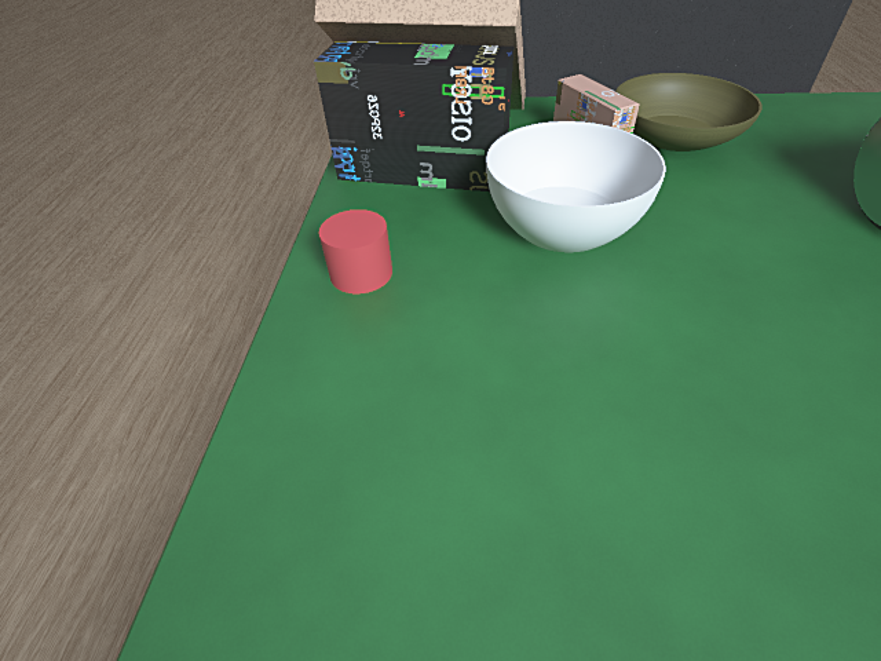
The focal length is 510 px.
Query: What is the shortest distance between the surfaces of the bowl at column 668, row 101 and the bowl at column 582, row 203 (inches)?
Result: 2.1in
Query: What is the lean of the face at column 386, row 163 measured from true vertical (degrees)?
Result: 0°
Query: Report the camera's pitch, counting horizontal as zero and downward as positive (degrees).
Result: 46°
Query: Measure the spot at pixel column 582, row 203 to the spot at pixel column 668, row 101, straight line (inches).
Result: 6.4in
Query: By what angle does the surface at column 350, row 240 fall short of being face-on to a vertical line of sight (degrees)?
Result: 0°
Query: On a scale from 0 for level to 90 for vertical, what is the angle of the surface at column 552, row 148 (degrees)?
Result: 74°
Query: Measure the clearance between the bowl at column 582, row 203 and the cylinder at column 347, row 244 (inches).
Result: 2.4in
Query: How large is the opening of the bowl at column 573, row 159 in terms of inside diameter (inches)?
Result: 3.7in
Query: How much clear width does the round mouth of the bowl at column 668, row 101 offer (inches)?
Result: 3.7in
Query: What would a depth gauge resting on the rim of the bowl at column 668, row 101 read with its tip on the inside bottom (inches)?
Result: 1.0in
